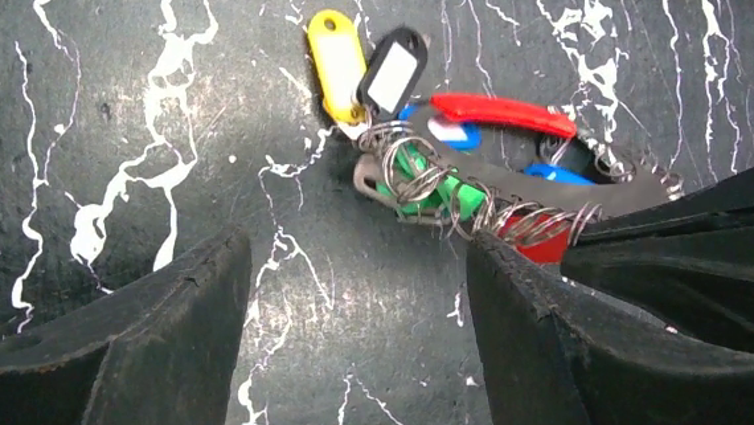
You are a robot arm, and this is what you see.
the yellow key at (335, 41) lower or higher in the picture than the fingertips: higher
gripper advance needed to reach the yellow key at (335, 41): 4.3 inches
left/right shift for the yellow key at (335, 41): 0.4 inches left
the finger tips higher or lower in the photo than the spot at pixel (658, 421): higher
